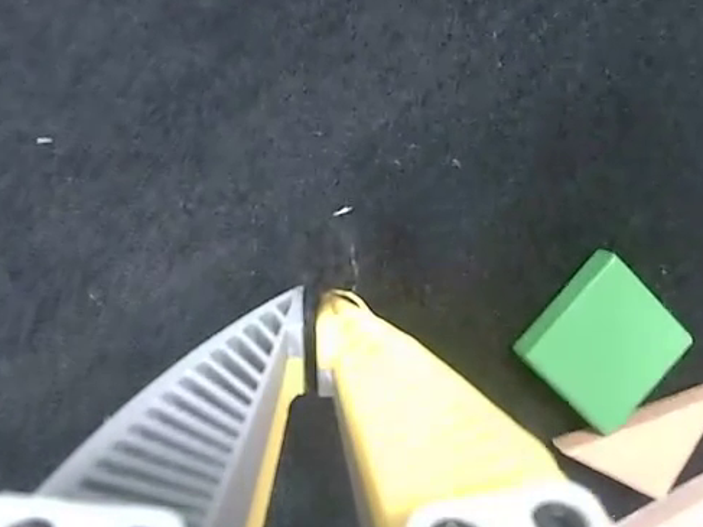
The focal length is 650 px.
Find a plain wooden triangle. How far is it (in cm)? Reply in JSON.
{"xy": [644, 455], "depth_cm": 17.4}
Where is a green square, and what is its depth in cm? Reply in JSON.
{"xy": [607, 340], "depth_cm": 16.5}
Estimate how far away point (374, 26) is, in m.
0.154
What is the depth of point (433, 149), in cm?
16.0
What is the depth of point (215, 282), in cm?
15.4
